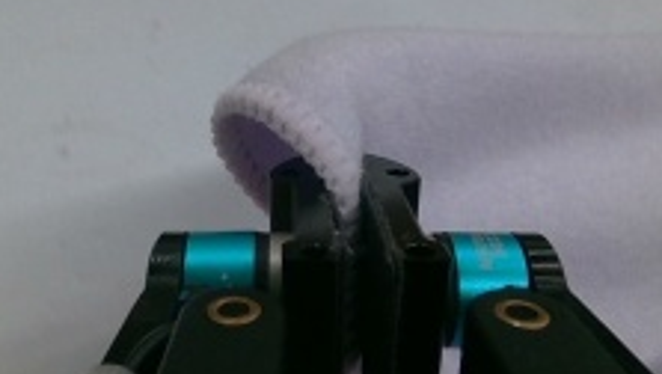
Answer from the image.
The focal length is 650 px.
The distance between the lens and the cloth at (598,140) is 19.4 centimeters.
Along the camera's viewing axis, the point at (621,244) is 19.0 centimeters out.
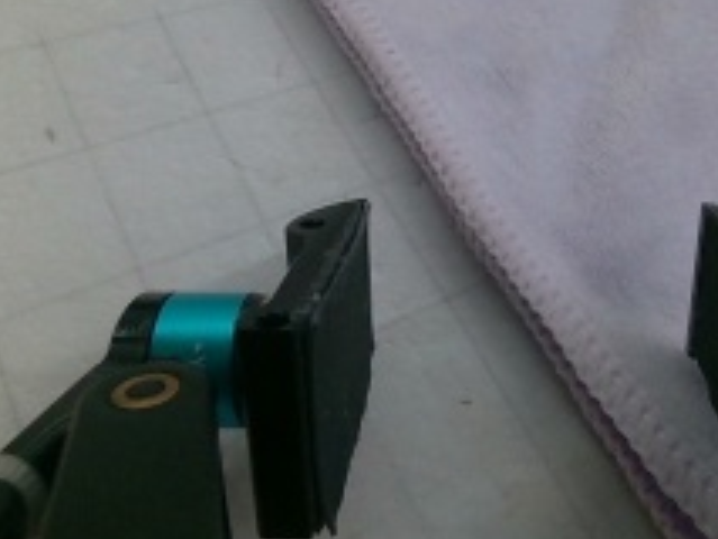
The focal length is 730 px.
The distance between the lens and the layered hem at (541,318) is 11.2 centimeters.
Along the camera's viewing axis, the point at (342,35) is 14.0 centimeters out.
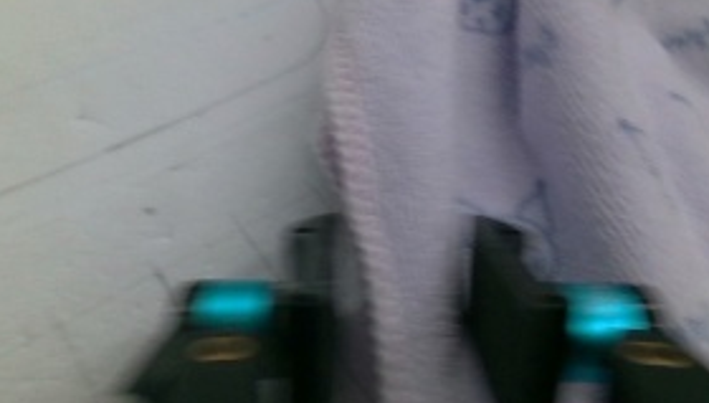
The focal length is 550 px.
The distance between the lens and the cloth at (408,313) is 9.0 centimeters.
Along the camera's viewing axis, the point at (619,143) is 12.2 centimeters out.
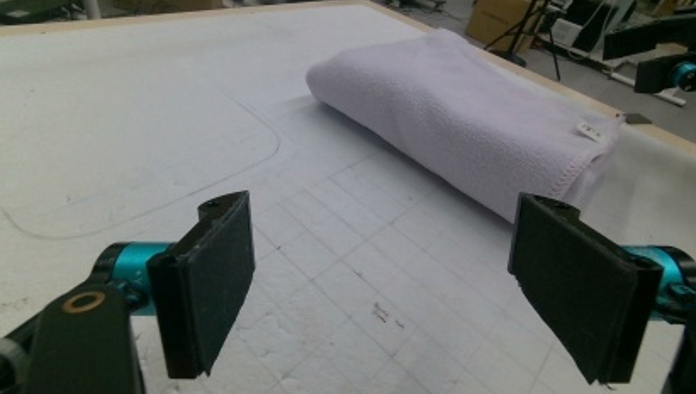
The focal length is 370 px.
The distance between the lens and the towel at (462,112) is 22.1 centimeters.
Along the camera's viewing axis, the point at (659,158) is 34.0 centimeters out.
